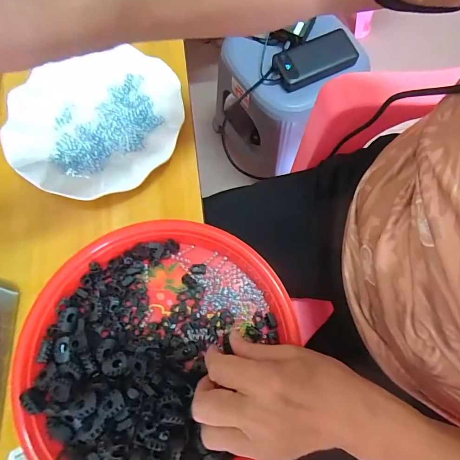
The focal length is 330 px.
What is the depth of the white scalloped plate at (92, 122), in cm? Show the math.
Opposite edges: (2, 125), (182, 124)
Actual size ≈ 19.8 cm
Apparent size = √((182 − 2)² + (125 − 124)²) = 180 px
Depth = focal length × actual size / apparent size = 330 × 19.8 / 180 = 36.3 cm
